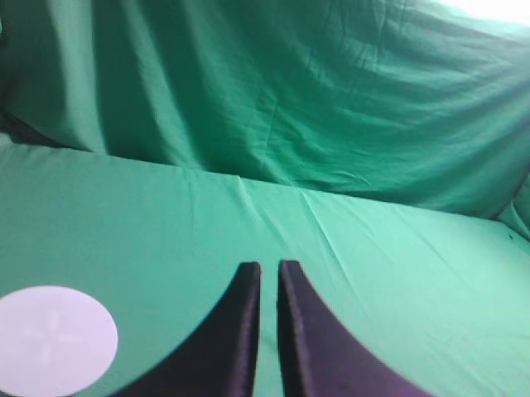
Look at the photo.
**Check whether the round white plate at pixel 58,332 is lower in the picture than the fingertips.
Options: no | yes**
yes

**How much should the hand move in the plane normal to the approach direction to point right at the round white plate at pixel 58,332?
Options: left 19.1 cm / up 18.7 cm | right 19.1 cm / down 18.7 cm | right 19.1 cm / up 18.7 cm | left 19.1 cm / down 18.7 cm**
left 19.1 cm / down 18.7 cm

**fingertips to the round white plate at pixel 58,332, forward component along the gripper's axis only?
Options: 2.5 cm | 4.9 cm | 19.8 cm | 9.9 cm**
19.8 cm

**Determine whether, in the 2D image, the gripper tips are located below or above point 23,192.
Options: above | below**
below

